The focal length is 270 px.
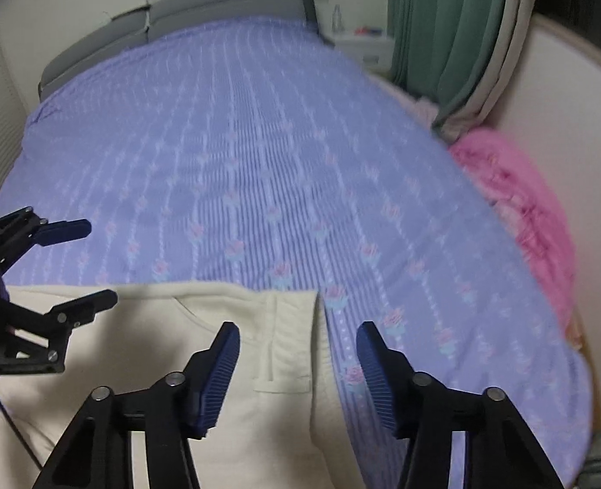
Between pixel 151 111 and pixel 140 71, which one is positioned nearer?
pixel 151 111

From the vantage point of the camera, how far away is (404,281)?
305 millimetres

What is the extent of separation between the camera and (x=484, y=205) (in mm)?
374

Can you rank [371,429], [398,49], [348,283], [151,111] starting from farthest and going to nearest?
[398,49]
[151,111]
[348,283]
[371,429]

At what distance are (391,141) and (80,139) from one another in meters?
0.884

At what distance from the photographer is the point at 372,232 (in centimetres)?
34.7

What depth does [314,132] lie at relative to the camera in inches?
19.13

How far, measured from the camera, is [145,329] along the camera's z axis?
0.260 meters

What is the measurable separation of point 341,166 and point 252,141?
0.176 m

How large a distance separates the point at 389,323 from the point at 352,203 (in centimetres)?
17.8

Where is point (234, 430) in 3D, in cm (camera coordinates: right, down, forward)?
(-6.3, 18.0, 20.9)

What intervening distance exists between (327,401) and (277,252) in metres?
0.186

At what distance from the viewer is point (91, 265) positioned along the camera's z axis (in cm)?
32.7

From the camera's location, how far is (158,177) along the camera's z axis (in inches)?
17.02

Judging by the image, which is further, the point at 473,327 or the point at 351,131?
the point at 351,131

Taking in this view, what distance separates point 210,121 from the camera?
1.763ft

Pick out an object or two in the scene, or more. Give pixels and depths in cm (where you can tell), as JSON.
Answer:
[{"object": "lilac rose-print bedspread", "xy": [251, 139], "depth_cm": 48.1}, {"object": "cream pants", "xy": [254, 423]}]

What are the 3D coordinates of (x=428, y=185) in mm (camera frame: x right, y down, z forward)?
(208, -96, 396)
